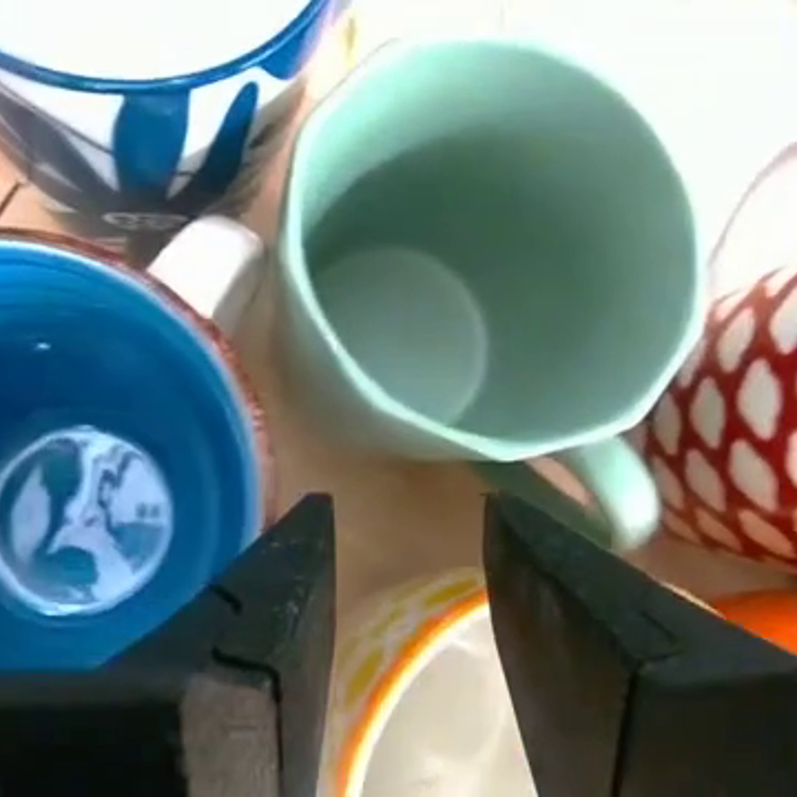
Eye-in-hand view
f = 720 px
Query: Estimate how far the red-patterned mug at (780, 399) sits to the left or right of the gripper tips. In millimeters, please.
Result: Maybe 80 millimeters right.
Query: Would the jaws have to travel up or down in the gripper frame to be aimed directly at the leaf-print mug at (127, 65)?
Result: The gripper should go up.
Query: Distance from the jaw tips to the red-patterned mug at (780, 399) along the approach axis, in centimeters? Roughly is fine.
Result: I'd say 5 centimeters.
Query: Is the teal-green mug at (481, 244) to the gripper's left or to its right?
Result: Confirmed: right.
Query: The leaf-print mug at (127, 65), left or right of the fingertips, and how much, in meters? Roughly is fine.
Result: From here, 0.05 meters left.
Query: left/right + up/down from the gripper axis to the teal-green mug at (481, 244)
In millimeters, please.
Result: Go 27 millimeters right and 25 millimeters up.
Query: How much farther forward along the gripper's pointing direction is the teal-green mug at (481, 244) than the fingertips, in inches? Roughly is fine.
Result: Something like 5 inches.
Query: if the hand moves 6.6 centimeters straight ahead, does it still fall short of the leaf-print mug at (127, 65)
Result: no
